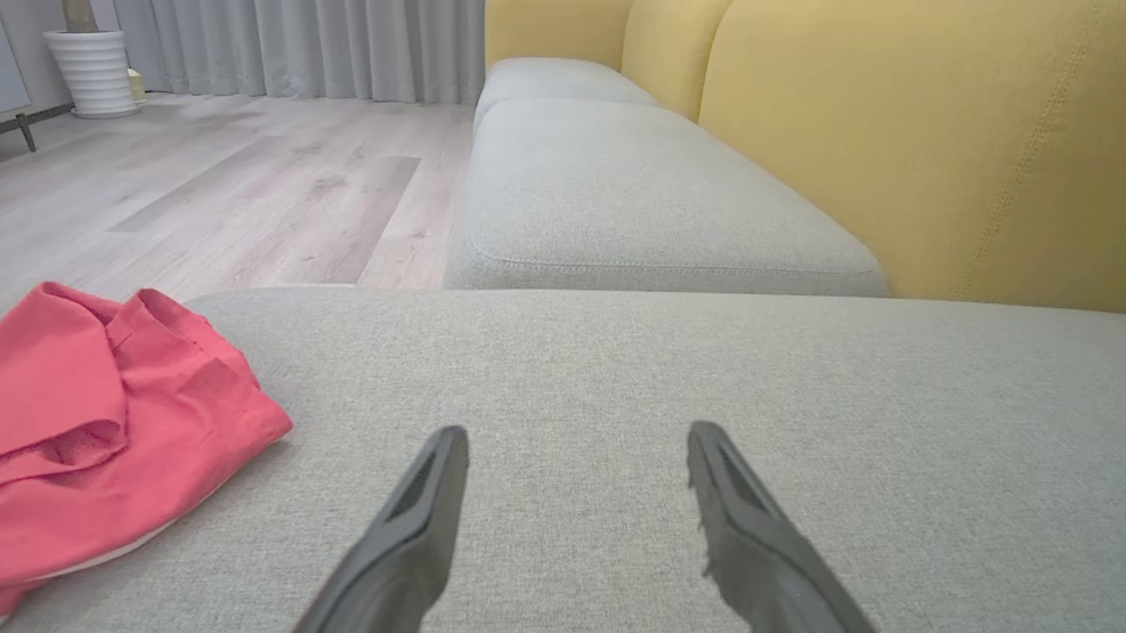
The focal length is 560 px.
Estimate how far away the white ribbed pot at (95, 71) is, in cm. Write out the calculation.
Physical size ≈ 27.4 cm
Endpoints: (65, 78), (127, 65)
Size in the image = √((127 - 65)² + (78 - 65)²) = 63 px
Distance from the camera = focal length × physical size / size in the image = 560 × 27.4 / 63 = 243.6 cm
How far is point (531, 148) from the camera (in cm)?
94.9
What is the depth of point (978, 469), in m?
0.304
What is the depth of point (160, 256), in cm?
135.3
